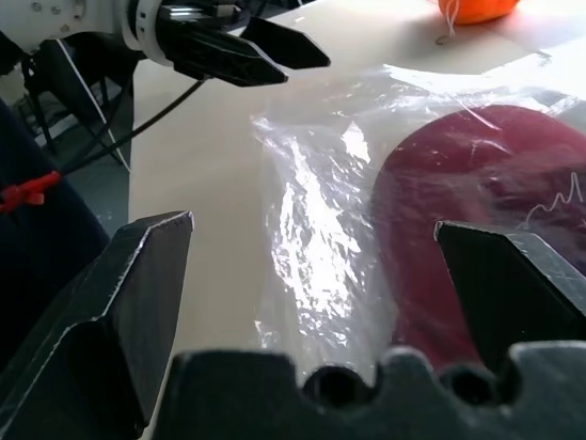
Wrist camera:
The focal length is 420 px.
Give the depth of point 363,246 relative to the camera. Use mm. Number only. 229
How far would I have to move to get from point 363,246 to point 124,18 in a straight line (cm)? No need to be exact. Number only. 23
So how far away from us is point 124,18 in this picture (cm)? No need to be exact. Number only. 29
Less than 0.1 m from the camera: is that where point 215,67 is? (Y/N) N
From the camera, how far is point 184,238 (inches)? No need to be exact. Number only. 4
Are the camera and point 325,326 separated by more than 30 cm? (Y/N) N
